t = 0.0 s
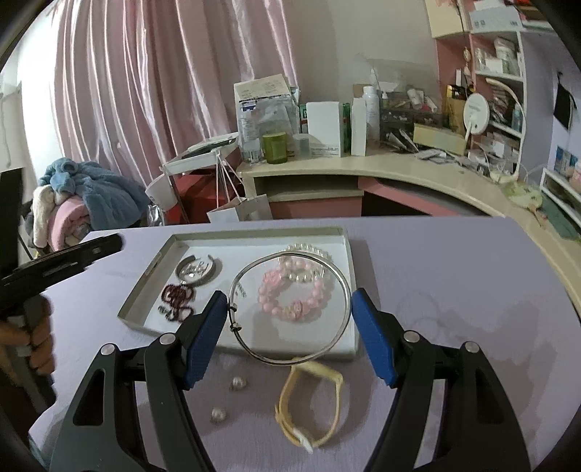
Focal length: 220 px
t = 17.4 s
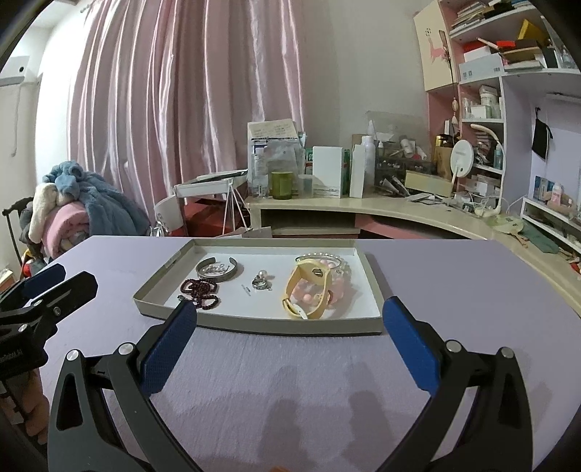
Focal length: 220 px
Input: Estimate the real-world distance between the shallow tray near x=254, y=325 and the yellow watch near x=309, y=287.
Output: Approx. 10.2 centimetres
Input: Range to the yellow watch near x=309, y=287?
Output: Approx. 29.1 centimetres
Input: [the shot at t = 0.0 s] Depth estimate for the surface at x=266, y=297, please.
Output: Approx. 25.7 centimetres
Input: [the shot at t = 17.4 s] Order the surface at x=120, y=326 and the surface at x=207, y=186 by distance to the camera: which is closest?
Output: The surface at x=120, y=326
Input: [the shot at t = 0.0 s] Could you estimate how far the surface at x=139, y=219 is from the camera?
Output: Approx. 103.9 centimetres
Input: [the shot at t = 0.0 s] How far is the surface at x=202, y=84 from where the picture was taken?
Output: Approx. 75.6 centimetres
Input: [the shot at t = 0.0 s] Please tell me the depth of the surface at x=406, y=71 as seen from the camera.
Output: Approx. 70.2 centimetres
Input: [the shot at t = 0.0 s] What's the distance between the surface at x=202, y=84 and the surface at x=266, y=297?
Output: Approx. 95.4 centimetres
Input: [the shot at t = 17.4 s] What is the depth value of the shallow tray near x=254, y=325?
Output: Approx. 21.2 centimetres
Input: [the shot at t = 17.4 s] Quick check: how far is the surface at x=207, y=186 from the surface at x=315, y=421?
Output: Approx. 70.0 centimetres
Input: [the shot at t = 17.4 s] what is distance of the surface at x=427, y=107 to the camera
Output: Approx. 91.8 centimetres
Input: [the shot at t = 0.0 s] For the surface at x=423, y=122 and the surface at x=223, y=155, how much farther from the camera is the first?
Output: Approx. 11.2 centimetres
